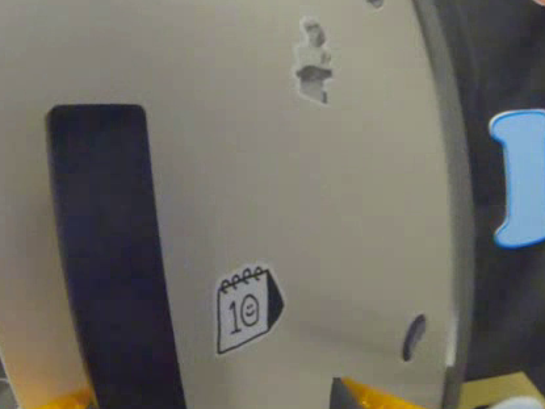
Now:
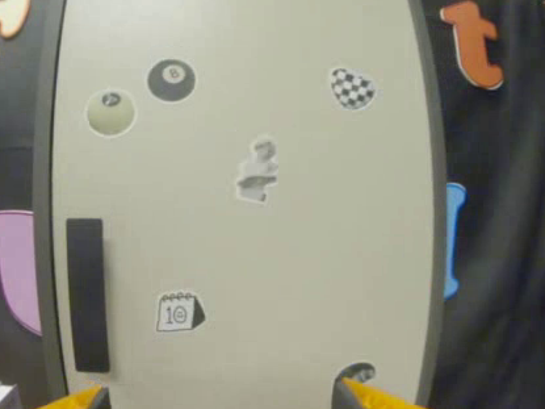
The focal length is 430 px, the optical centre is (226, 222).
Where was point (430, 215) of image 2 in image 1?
[446, 131]
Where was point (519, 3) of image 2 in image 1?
out of view
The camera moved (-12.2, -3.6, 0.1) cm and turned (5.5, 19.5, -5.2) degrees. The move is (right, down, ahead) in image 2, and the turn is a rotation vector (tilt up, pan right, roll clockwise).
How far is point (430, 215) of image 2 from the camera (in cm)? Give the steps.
Same point in image 1: (446, 131)
Lens distortion: too large to triangulate
Estimated depth ≈ 38.2 cm
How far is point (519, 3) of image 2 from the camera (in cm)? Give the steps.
Same point in image 1: out of view, so can't triangulate
Estimated depth ≈ 90.4 cm
